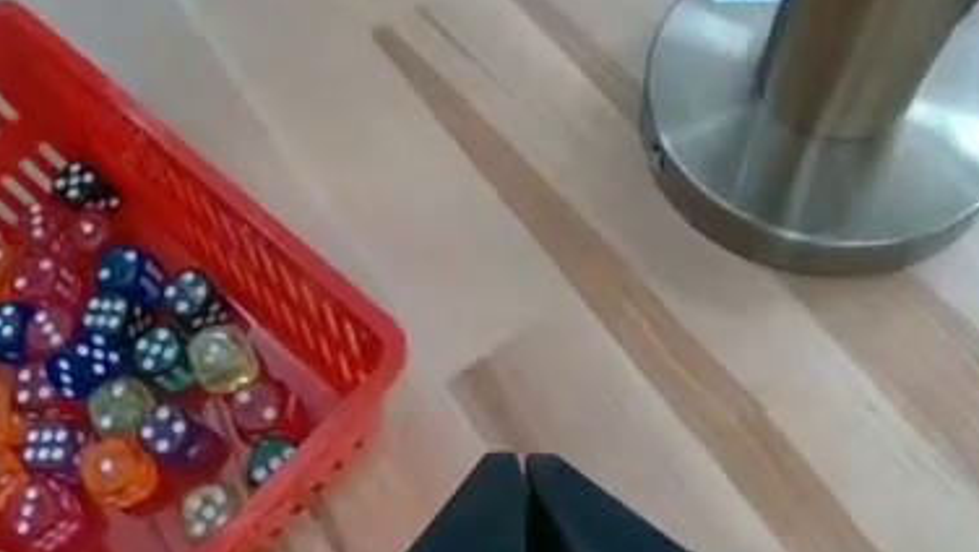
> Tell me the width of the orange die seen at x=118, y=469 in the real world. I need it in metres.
0.018 metres
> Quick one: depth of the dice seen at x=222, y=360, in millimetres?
217 millimetres
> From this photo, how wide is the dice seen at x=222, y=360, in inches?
0.7 inches
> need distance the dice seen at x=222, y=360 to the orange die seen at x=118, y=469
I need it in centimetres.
3.7 centimetres
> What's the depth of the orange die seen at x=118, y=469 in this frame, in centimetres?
21.0 centimetres
